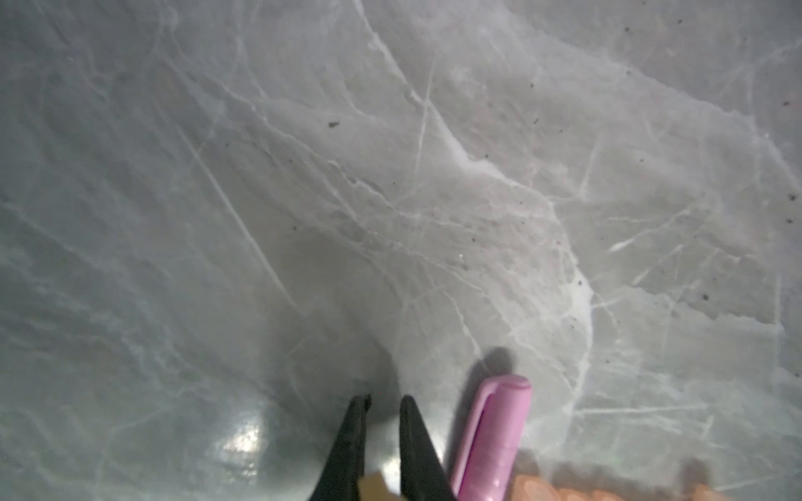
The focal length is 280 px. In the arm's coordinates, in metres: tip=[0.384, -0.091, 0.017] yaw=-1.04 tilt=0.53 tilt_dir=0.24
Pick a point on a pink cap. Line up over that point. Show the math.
Pink cap: pixel (493, 433)
Spot straight below the gripper: (387, 407)
Offset right in the image ≈ 0.035 m
Offset up in the image ≈ -0.006 m
Image right, in the arm's axes = (cos(yaw), sin(yaw)) = (cos(-1.04), sin(-1.04)) = (0.506, -0.862)
Image up, in the arm's axes = (-sin(yaw), cos(yaw)) = (0.862, 0.506)
Move = offset right × image right + offset up × image up = 0.035 × (0.506, -0.862) + (-0.006) × (0.862, 0.506) = (0.013, -0.033) m
Target = tip + move = (0.384, -0.091) + (0.013, -0.033) = (0.397, -0.124) m
Distance to move = √(0.013² + (-0.033)²) = 0.035 m
Lined up before moving (within 0.02 m)? 0.035 ≥ 0.02, so no
